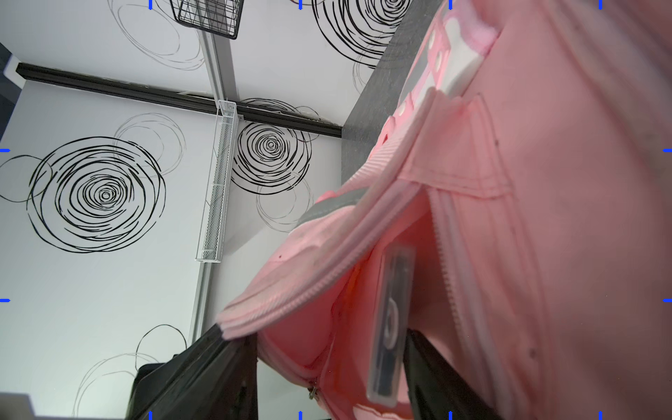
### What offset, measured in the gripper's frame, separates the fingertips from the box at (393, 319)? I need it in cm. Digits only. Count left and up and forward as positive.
[-2.6, 1.2, 0.0]

